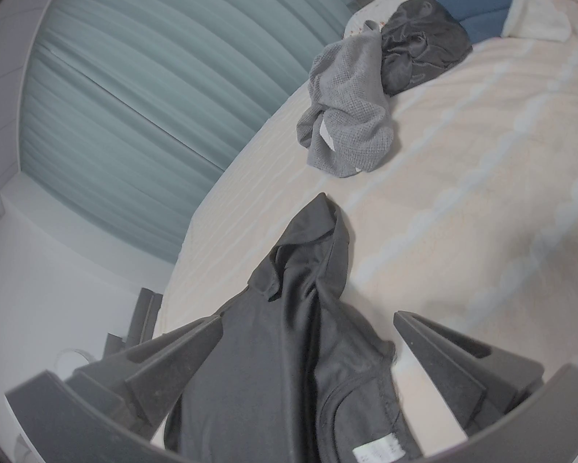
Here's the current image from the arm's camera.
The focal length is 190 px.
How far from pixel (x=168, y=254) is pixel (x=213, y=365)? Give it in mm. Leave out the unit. 2420
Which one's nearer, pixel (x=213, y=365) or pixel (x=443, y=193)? pixel (x=443, y=193)
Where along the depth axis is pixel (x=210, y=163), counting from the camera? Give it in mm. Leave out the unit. 1442
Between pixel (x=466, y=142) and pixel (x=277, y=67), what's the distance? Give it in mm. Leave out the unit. 1340
